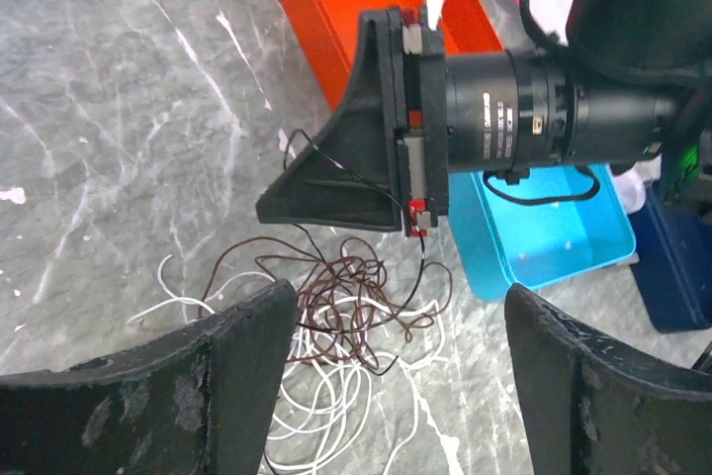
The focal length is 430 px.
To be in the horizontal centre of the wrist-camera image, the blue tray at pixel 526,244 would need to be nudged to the left.
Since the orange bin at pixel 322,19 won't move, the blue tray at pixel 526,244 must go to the left in the image to meet it.
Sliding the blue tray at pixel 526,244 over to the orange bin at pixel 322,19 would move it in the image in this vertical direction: up.
